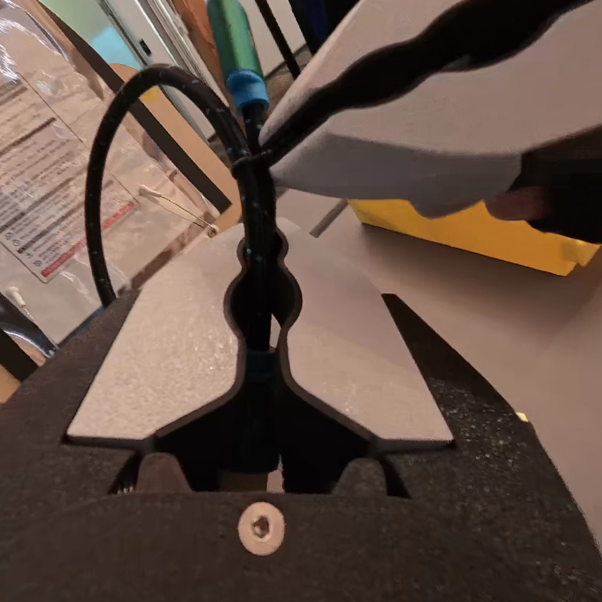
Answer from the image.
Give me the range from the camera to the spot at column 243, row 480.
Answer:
The depth is 11.7 in.
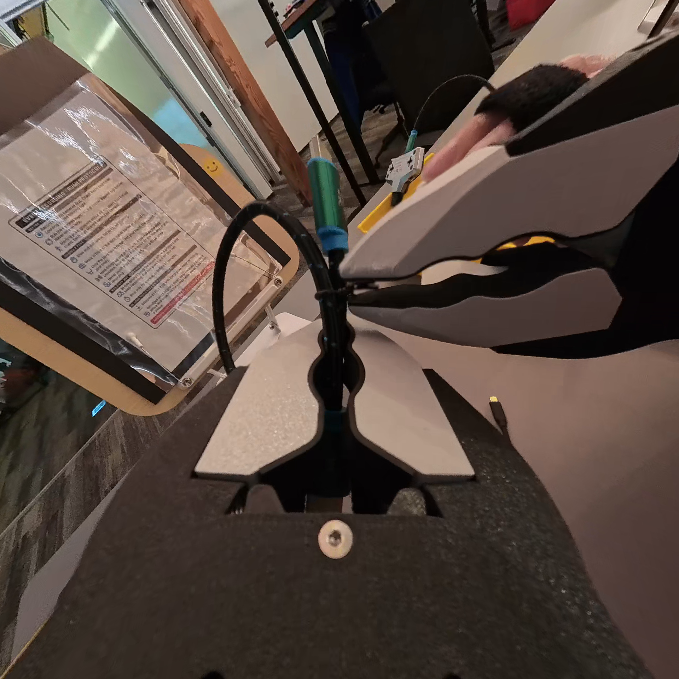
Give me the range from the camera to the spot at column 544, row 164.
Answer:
The depth is 2.9 in.
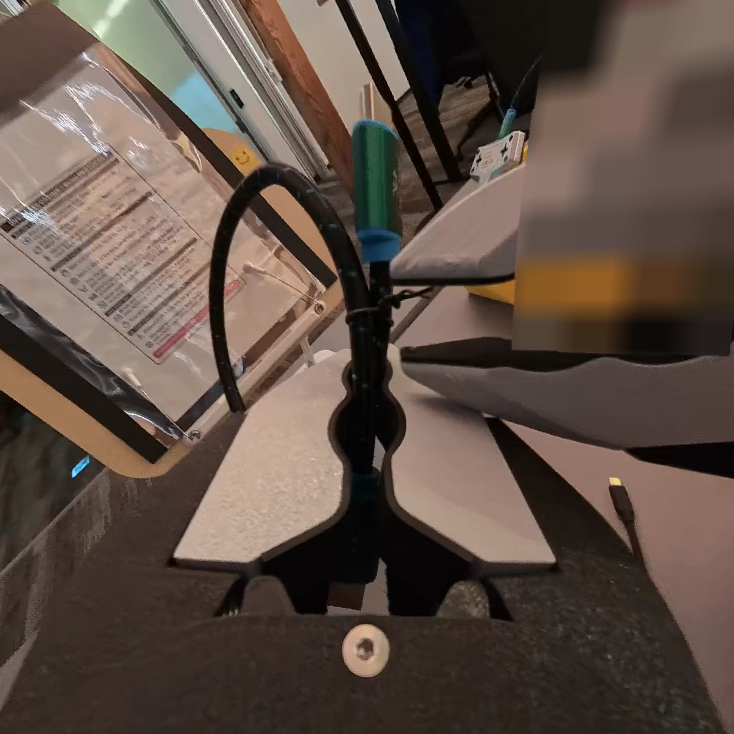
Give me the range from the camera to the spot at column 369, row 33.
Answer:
The depth is 178.7 in.
